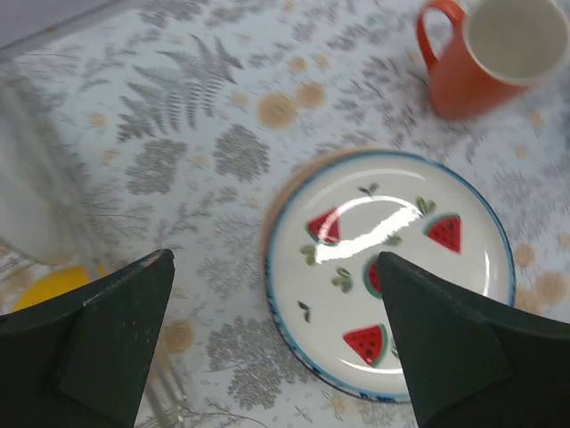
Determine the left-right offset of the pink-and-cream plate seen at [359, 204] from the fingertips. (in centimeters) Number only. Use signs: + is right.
+7.5
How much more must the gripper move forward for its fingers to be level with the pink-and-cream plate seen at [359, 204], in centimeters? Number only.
13.2
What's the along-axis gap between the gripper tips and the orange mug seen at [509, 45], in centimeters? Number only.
22.6
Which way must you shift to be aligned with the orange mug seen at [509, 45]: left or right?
right
